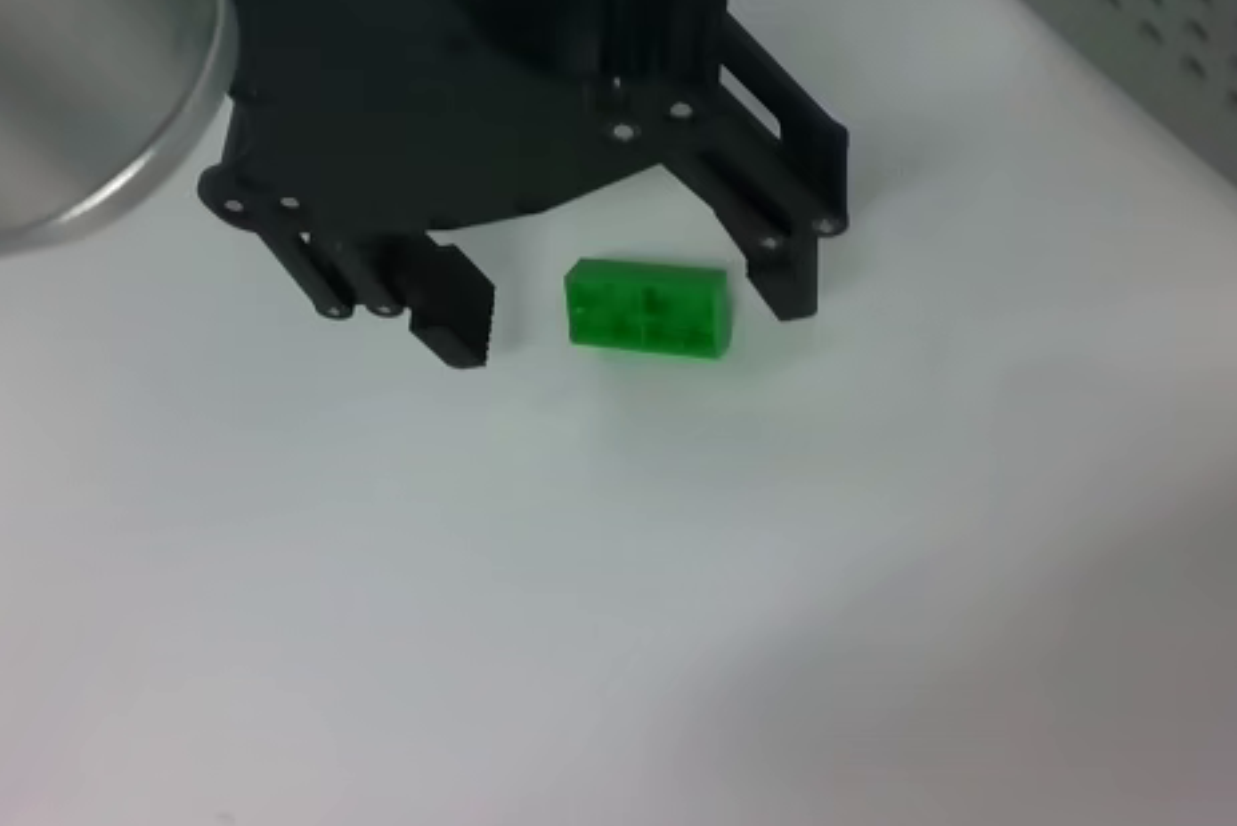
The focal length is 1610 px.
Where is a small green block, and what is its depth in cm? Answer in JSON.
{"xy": [650, 306], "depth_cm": 32.1}
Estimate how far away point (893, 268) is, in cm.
31.9
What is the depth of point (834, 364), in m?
0.313
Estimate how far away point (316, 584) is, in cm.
32.5
